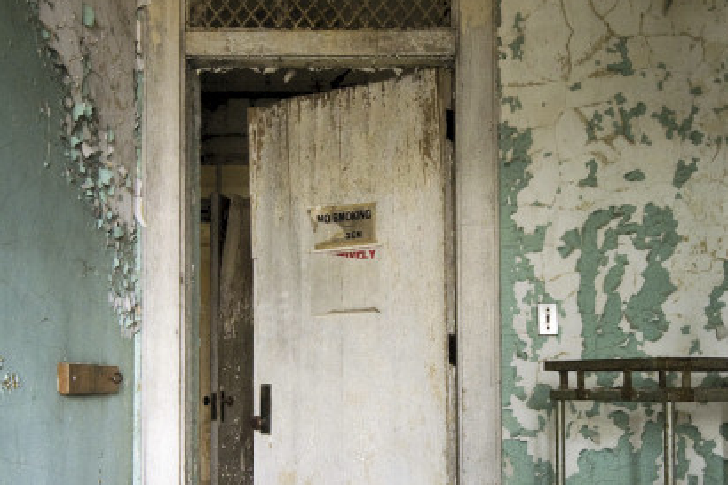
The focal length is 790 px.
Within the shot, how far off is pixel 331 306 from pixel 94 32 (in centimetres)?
121

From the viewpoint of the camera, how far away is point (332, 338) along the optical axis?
3.00m

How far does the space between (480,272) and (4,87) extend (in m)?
1.56

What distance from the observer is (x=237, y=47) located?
2.97m

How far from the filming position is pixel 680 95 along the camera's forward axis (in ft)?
9.32

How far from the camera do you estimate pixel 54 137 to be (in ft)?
7.42

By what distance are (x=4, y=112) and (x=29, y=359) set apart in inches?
23.5

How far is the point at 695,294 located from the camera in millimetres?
2725

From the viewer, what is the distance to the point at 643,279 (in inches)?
108

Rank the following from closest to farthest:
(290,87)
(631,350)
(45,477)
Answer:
1. (45,477)
2. (631,350)
3. (290,87)

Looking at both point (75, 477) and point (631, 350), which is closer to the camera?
point (75, 477)

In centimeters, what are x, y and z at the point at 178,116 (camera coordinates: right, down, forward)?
(-66, -44, 295)

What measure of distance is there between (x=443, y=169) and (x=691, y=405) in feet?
4.00

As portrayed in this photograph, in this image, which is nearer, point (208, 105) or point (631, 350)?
point (631, 350)

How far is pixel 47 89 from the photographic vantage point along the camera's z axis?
7.30ft

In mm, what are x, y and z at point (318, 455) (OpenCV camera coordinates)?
(-171, 815, 2959)

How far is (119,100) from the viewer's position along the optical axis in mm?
2775

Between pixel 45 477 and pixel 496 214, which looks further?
pixel 496 214

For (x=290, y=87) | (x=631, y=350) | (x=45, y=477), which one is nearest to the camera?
(x=45, y=477)

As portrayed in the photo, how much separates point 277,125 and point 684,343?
1.78m

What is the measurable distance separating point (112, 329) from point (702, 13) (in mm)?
2347

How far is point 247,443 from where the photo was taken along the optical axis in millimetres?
4910

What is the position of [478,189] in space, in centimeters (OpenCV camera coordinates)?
(41, -19, 283)
